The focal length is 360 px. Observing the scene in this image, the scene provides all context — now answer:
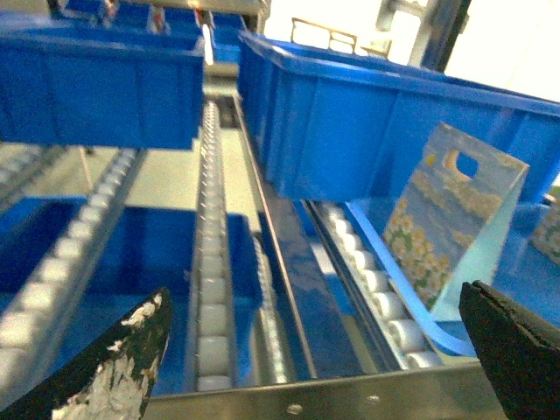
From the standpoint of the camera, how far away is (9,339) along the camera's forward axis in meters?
0.260

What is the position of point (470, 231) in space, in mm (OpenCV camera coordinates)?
(148, 11, 287)

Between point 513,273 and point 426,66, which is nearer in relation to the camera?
point 513,273

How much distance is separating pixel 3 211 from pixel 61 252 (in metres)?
0.189

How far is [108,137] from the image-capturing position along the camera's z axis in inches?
23.37

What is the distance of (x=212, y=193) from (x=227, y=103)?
669mm

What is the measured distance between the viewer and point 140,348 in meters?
0.079

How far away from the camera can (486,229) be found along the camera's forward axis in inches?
10.92

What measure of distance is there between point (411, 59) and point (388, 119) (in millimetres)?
685

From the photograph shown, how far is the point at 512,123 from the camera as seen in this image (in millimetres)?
465

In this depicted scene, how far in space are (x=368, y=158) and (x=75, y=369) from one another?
419 millimetres

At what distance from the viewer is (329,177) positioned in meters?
0.450

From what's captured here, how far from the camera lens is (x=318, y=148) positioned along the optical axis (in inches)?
16.69

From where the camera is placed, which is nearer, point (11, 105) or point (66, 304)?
point (66, 304)

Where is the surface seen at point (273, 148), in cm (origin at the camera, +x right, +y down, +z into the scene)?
(-2.0, -8.7, 44.5)

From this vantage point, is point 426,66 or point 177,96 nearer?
point 177,96

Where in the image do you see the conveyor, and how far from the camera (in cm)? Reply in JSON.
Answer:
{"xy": [212, 290], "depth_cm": 33.0}

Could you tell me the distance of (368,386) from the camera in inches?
9.43
